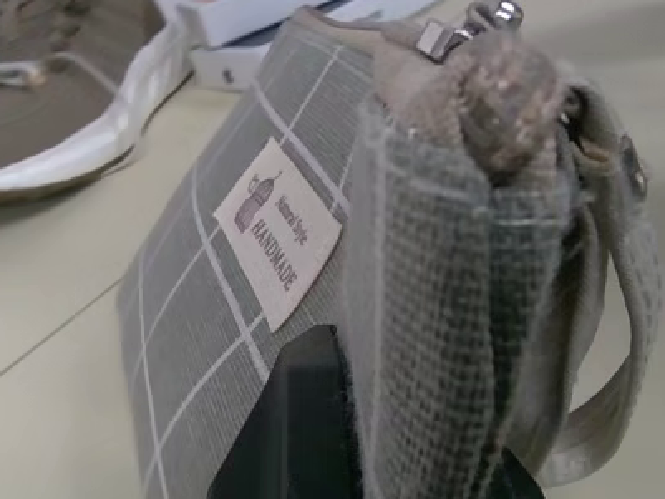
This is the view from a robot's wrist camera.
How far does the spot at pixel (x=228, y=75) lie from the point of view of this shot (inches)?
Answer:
It's 17 in away.
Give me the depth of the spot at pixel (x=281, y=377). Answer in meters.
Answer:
Its depth is about 0.07 m.
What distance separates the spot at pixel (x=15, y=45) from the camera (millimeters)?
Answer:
I'd estimate 382 mm.
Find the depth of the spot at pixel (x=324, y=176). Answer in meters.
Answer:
I'd estimate 0.13 m.
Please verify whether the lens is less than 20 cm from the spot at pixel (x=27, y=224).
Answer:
No
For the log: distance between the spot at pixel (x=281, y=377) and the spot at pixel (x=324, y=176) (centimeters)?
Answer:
It's about 7 cm.
